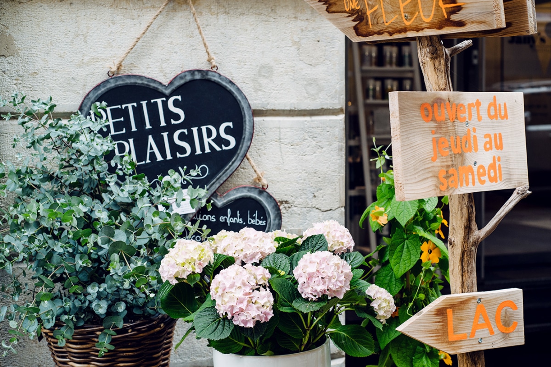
the woven basket rim at (124, 325) distance from the pink hydrangea bloom at (244, 245): 0.35 metres.
the wooden arrow sign at (470, 321) or the point at (152, 168) farther away: The point at (152, 168).
the point at (182, 2) distance from the wooden arrow sign at (470, 321): 1.11 metres.
distance from the heart-shaped chalkboard sign at (176, 123) to the wooden sign board at (456, 142): 0.80 metres.
nearer the camera, the heart-shaped chalkboard sign at (176, 123) or the woven basket rim at (124, 325): The woven basket rim.
the pink hydrangea bloom at (244, 245) depth value: 1.52 metres.
closest between the wooden sign board at (456, 142) and the point at (251, 132): The wooden sign board at (456, 142).
distant one of the point at (276, 304), the point at (182, 2): The point at (182, 2).
